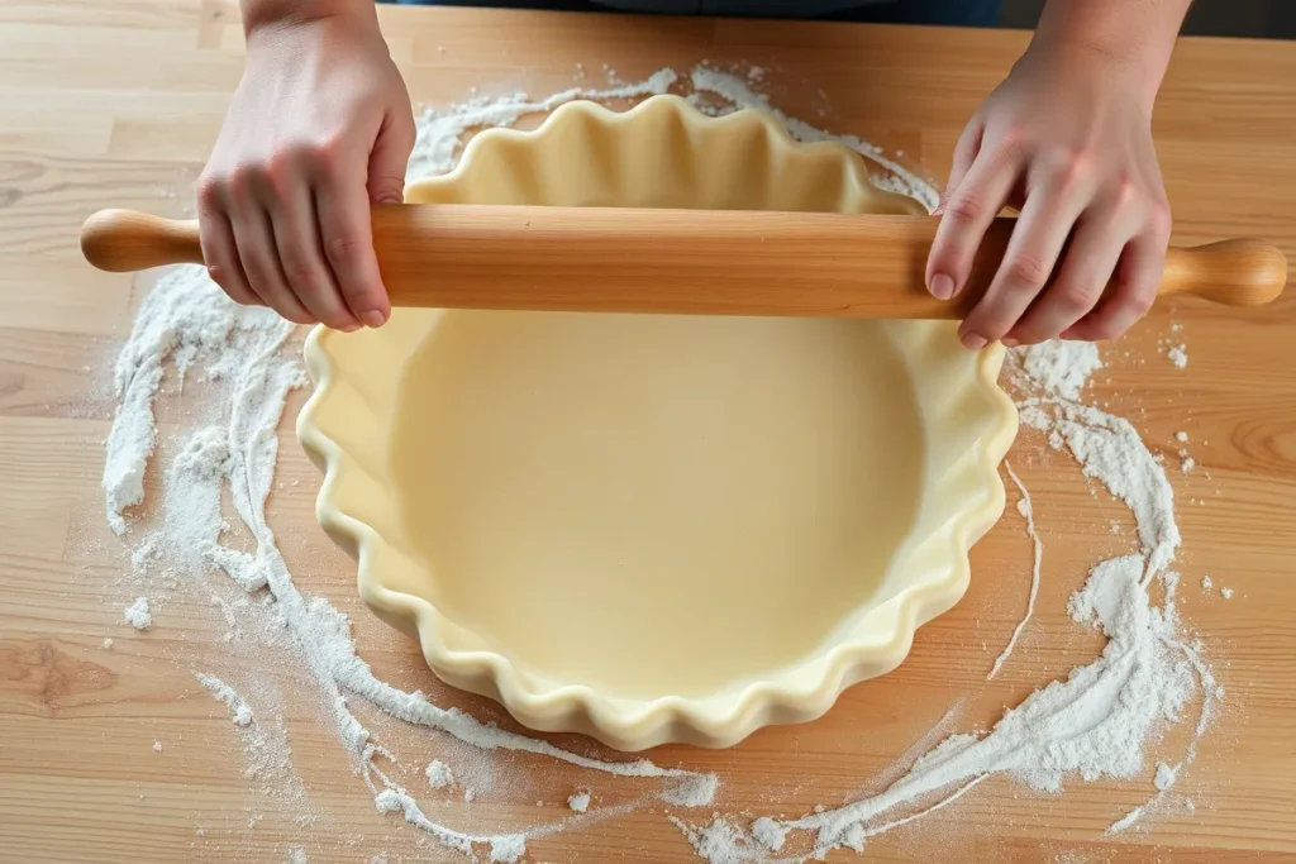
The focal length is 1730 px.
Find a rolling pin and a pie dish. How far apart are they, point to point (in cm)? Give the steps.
Rolling pin: pixel (671, 259), depth: about 63.0 cm
Pie dish: pixel (654, 459), depth: about 70.1 cm
Offset in the image plane: about 7.4 cm
Depth offset = 70.1 - 63.0 = 7.1 cm
Straight-line distance = sqrt(offset in the image plane^2 + depth offset^2) = sqrt(7.4^2 + 7.1^2) = 10.3 cm
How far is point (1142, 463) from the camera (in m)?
0.702
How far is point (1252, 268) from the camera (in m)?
0.619
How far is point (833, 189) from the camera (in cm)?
73.3
